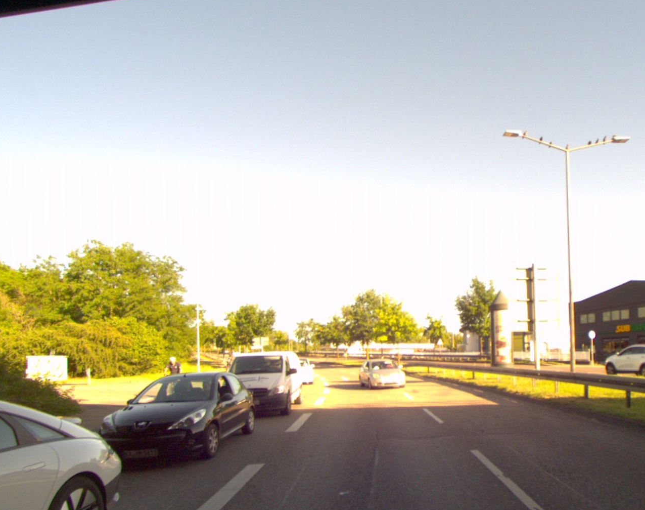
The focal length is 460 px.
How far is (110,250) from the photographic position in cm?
5895

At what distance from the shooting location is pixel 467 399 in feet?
47.9

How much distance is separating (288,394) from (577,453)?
325 inches

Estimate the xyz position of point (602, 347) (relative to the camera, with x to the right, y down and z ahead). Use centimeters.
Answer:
(3061, 950, 4513)

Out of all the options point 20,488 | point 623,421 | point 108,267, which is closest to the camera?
point 20,488

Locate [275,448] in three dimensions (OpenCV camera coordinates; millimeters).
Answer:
(-869, 3657, 8520)

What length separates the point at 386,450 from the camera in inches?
292

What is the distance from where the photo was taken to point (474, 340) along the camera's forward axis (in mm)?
74872

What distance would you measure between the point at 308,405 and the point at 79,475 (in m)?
12.9

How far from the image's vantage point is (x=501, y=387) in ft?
52.2

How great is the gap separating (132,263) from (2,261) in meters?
34.7

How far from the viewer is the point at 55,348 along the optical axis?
146ft

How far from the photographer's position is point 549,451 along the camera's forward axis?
6.48 meters

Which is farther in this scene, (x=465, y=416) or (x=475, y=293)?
(x=475, y=293)

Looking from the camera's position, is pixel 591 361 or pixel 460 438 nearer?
pixel 460 438

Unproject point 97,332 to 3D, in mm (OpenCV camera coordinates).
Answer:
(-19235, 7132, 43858)

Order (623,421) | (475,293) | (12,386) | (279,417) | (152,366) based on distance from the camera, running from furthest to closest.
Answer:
(475,293), (152,366), (12,386), (279,417), (623,421)

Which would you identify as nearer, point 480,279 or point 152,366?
point 152,366

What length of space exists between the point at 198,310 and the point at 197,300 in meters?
4.09

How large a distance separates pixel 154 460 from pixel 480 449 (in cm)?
512

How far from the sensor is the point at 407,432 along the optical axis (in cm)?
919

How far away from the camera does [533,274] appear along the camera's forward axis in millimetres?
20650

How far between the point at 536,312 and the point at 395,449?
15181 millimetres
